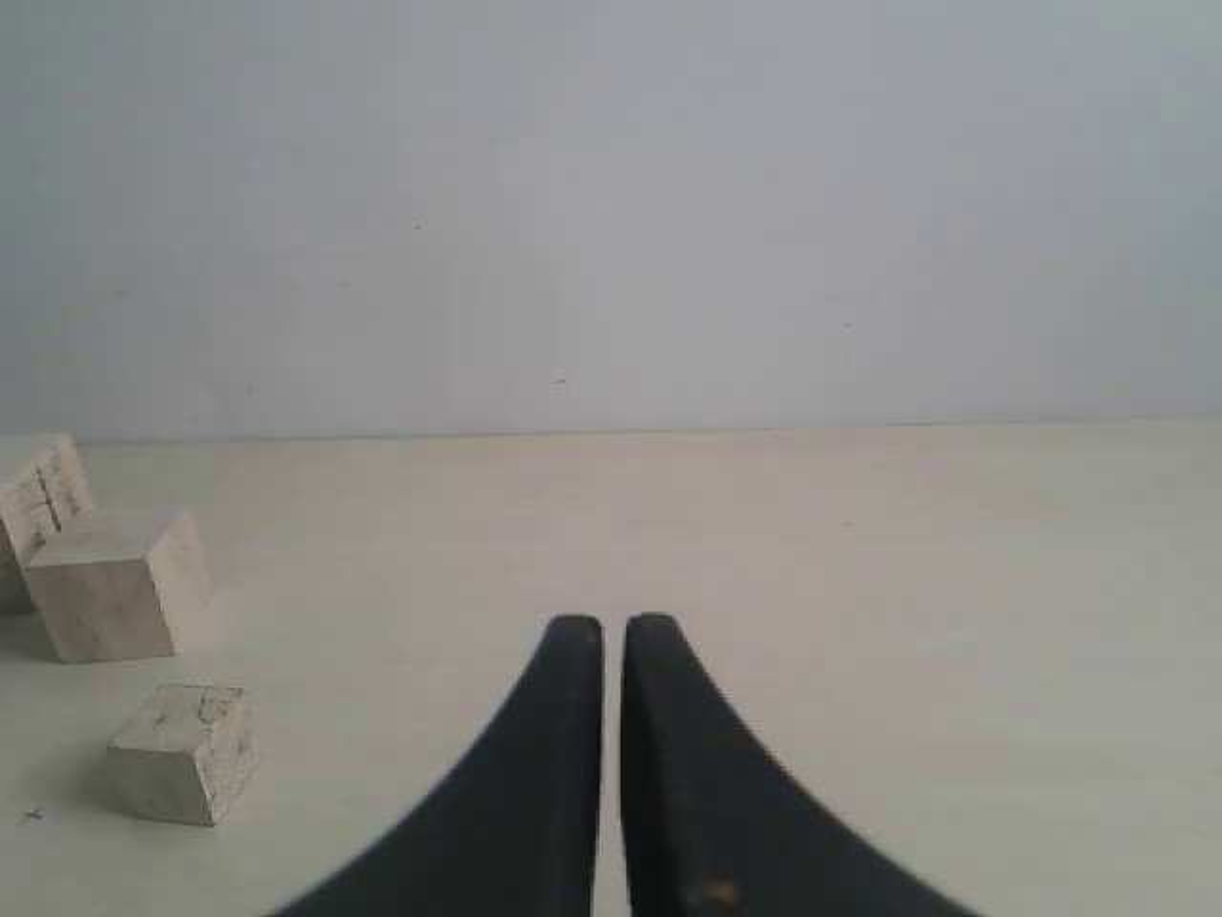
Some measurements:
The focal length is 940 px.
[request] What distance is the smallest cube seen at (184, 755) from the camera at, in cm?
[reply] 36.9 cm
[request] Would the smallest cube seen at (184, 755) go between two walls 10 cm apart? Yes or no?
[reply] yes
